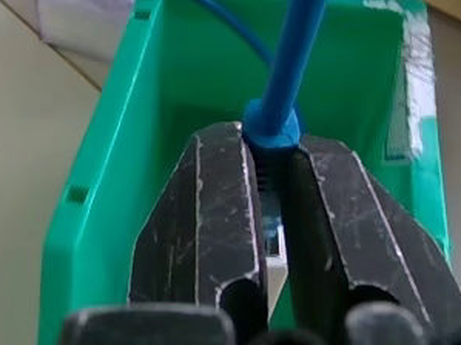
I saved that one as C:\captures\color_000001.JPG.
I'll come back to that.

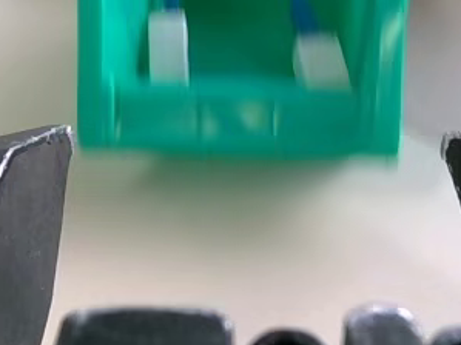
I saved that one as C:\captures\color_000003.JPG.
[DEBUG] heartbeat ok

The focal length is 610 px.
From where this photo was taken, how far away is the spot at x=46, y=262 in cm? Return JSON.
{"estimate_cm": 8.6}
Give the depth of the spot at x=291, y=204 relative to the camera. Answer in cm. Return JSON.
{"estimate_cm": 22.5}
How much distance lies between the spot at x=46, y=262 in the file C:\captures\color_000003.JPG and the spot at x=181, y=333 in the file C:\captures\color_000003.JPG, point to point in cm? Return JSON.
{"estimate_cm": 3.9}
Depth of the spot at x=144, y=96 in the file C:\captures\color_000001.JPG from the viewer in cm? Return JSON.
{"estimate_cm": 21.7}
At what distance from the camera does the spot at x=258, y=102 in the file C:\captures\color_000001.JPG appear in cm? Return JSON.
{"estimate_cm": 9.7}
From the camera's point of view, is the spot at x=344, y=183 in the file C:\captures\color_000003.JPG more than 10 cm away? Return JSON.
{"estimate": true}
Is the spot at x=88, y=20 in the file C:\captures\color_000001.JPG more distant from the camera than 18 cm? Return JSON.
{"estimate": true}
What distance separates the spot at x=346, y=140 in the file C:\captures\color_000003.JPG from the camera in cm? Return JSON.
{"estimate_cm": 21.2}
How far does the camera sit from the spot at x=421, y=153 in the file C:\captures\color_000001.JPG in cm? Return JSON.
{"estimate_cm": 18.9}
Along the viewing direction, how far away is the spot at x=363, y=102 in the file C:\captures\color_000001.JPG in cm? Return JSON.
{"estimate_cm": 25.4}
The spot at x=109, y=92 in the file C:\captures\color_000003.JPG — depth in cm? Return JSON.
{"estimate_cm": 20.9}
